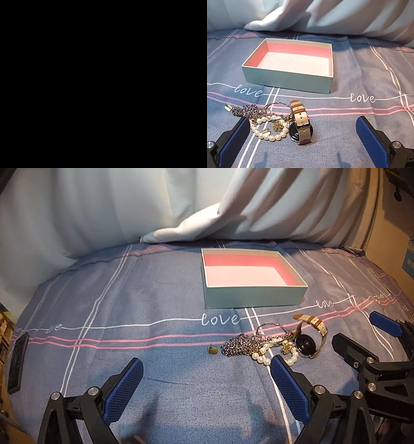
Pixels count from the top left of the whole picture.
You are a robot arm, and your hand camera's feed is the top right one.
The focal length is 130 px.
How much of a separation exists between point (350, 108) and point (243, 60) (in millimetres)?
325

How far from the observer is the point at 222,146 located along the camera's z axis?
2.47 inches

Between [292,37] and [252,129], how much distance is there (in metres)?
0.390

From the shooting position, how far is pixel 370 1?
349 mm

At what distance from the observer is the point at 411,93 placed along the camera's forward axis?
0.934 ft

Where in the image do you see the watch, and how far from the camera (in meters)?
(301, 122), 0.168 meters

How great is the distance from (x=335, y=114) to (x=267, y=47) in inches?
11.46

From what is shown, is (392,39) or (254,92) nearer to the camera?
(254,92)

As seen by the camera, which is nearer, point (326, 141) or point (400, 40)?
point (326, 141)

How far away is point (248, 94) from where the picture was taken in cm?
26.3

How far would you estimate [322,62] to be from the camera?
0.377 metres

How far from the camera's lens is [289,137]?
20.3 centimetres

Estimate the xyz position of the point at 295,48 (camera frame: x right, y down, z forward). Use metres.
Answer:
(-0.043, -0.107, 0.383)

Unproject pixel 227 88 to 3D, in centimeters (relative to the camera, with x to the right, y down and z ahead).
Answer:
(-19.3, 1.3, 26.4)

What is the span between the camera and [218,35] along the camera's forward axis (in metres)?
0.506

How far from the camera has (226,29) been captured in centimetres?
54.9

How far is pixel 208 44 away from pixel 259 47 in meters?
0.347

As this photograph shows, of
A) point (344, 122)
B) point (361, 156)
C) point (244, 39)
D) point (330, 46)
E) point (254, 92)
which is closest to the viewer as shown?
point (361, 156)
